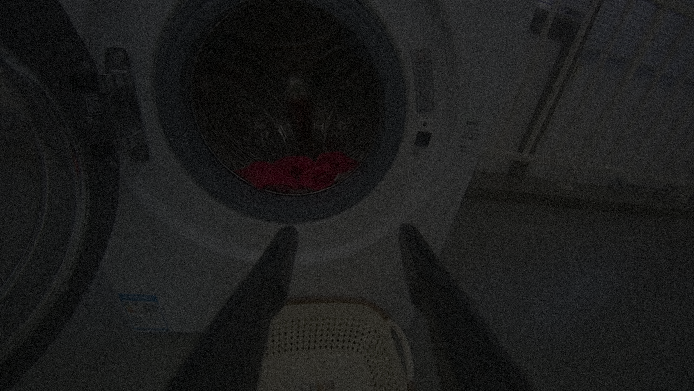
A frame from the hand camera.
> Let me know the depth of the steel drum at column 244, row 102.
The depth is 675 mm.
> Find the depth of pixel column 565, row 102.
About 1328 mm.
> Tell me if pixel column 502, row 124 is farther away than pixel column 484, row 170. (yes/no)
no
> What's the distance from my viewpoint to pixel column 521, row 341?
676 mm from the camera.
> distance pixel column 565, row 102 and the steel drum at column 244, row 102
1576 mm
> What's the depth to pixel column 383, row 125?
Its depth is about 395 mm.
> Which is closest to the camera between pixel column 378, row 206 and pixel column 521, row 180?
That's pixel column 378, row 206.
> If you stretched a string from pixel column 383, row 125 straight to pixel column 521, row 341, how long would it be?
I'd say 683 mm.
